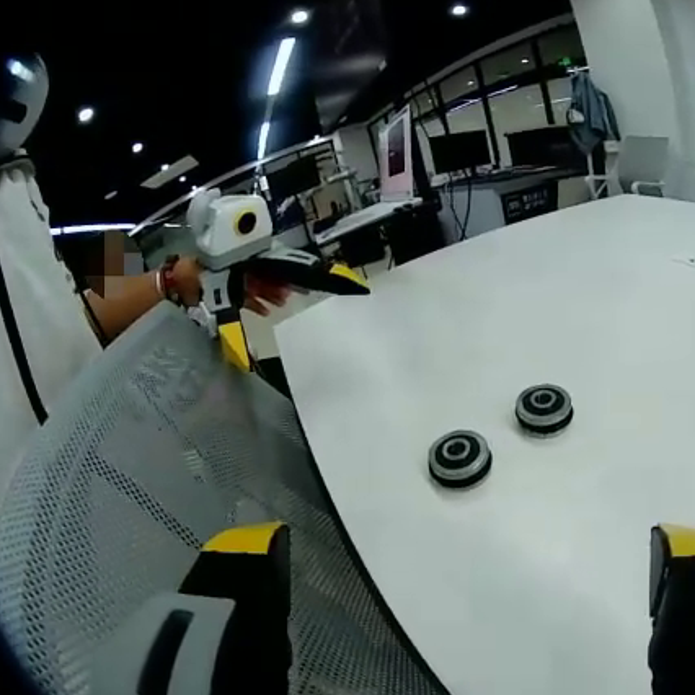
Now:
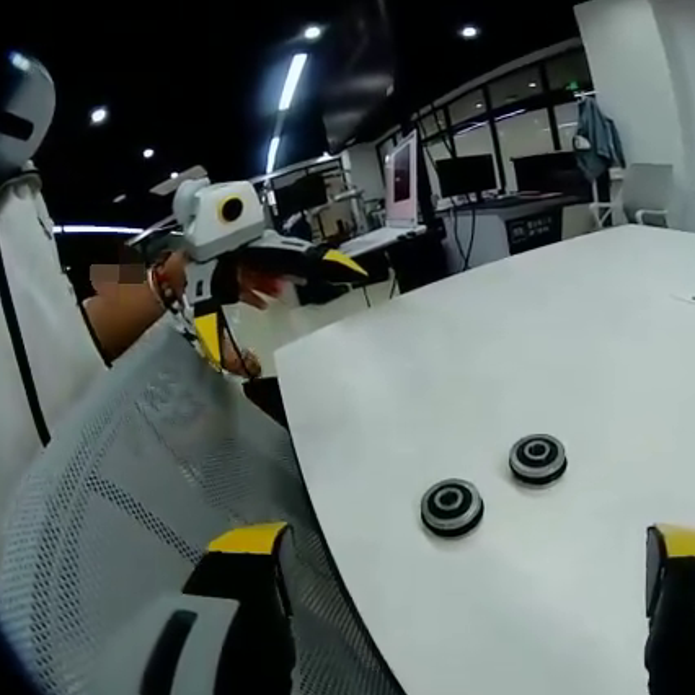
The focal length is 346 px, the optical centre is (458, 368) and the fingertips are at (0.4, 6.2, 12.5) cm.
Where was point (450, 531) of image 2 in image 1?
[458, 481]
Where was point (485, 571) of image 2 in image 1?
[495, 523]
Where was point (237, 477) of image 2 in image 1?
[242, 457]
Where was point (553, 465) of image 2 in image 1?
[560, 413]
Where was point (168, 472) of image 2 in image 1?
[169, 454]
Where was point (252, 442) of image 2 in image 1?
[256, 418]
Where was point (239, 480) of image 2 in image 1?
[243, 460]
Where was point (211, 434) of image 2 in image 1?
[214, 415]
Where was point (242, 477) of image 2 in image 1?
[247, 457]
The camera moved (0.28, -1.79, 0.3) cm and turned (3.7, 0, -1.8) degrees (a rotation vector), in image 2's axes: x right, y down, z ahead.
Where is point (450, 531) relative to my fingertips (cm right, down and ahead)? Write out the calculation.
Match in image 1: (458, 481)
Lens distortion: too large to triangulate
Depth ≈ 21.0 cm
Right of the camera ≈ -0.5 cm
Down from the camera ≈ 10.7 cm
Offset = (right, down, depth) − fingertips = (-0.5, 10.7, 21.0) − (0.4, 6.2, 12.5) = (-0.9, 4.5, 8.5) cm
Would the fingertips close on that exact spot? no
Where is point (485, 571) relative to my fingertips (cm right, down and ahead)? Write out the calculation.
Match in image 1: (495, 523)
Lens distortion: too large to triangulate
Depth ≈ 19.0 cm
Right of the camera ≈ 1.7 cm
Down from the camera ≈ 12.8 cm
Offset = (right, down, depth) − fingertips = (1.7, 12.8, 19.0) − (0.4, 6.2, 12.5) = (1.3, 6.6, 6.5) cm
Would the fingertips close on that exact spot? no
